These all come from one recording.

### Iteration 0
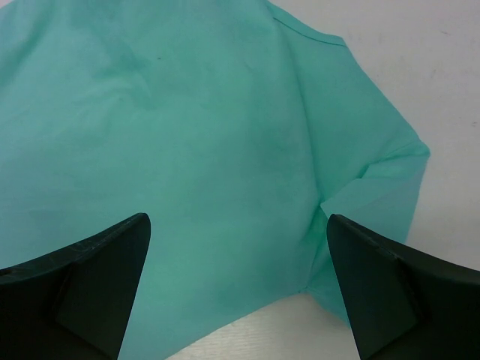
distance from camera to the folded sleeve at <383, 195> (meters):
0.282

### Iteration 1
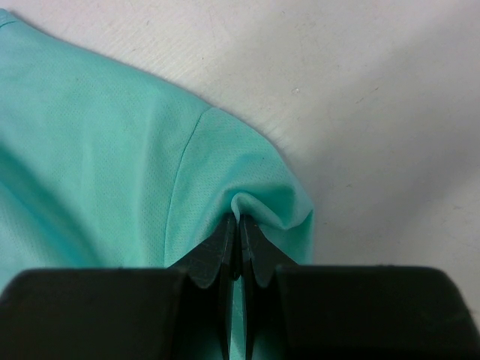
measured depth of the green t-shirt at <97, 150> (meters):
0.174

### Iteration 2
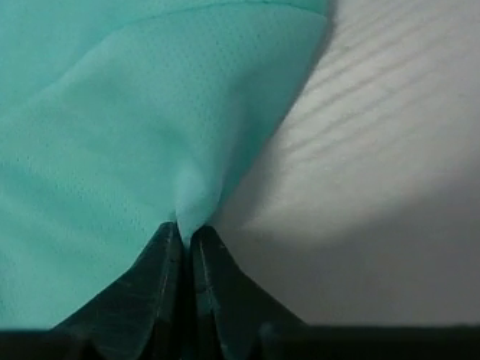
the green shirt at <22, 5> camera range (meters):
0.179
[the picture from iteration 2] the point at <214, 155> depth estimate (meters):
0.152

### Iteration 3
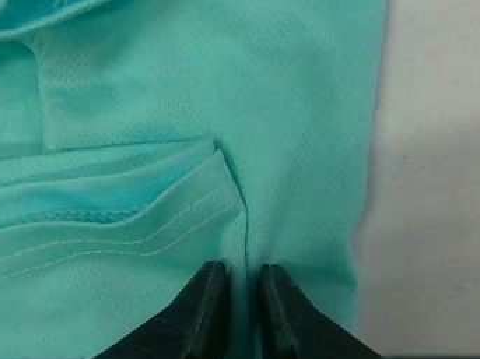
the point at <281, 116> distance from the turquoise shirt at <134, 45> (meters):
0.045

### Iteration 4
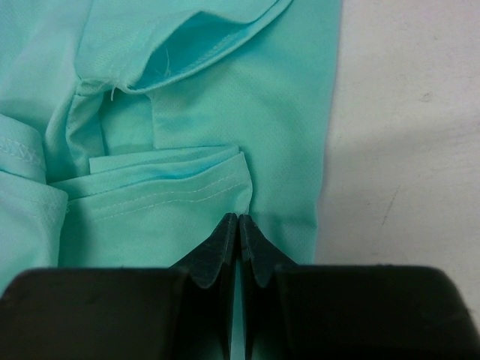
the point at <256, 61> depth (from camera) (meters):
0.155
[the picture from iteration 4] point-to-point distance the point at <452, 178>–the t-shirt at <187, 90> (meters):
0.139
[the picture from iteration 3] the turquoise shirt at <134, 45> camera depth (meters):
0.153
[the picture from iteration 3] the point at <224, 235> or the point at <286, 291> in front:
point at <286, 291>
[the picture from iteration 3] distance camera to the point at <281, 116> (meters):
0.147
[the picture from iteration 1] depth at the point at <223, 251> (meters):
0.095
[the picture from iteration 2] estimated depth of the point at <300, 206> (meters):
0.143
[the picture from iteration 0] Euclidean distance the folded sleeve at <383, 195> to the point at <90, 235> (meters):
0.294
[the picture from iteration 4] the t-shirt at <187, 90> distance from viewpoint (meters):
0.159
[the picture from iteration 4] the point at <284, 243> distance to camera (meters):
0.150
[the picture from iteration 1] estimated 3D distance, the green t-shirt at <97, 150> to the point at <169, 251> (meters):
0.073
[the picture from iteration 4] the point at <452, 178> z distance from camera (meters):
0.139
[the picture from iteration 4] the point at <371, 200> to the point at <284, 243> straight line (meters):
0.048
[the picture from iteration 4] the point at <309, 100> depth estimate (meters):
0.152
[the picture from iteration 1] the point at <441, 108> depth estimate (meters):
0.134
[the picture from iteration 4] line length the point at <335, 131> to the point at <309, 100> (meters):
0.021
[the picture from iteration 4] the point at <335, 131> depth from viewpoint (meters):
0.153
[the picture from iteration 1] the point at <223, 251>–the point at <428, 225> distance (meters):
0.106
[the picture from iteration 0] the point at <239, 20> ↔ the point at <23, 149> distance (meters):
0.280
